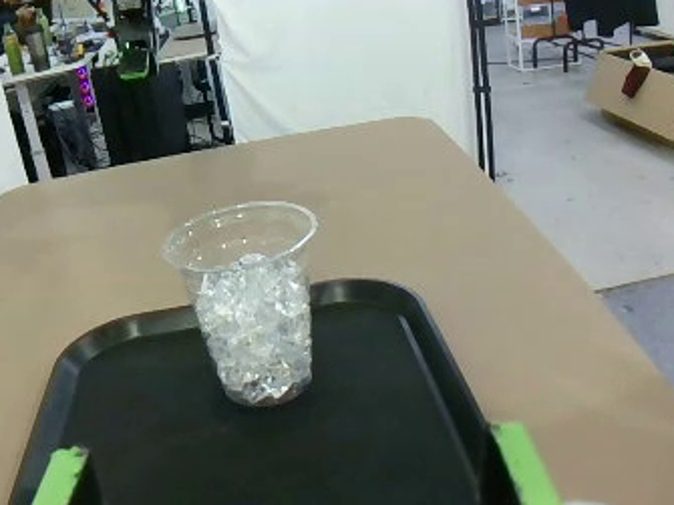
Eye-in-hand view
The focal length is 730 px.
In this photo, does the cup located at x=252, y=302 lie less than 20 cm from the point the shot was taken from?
Nope.
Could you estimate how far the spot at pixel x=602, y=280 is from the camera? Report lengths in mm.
2311 mm.
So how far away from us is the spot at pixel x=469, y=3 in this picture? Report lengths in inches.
94.0 in.
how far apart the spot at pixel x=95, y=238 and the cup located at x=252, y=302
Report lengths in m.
0.385 m.
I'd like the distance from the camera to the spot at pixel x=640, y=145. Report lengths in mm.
3328 mm.
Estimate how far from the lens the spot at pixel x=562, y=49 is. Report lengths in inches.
195.0 in.
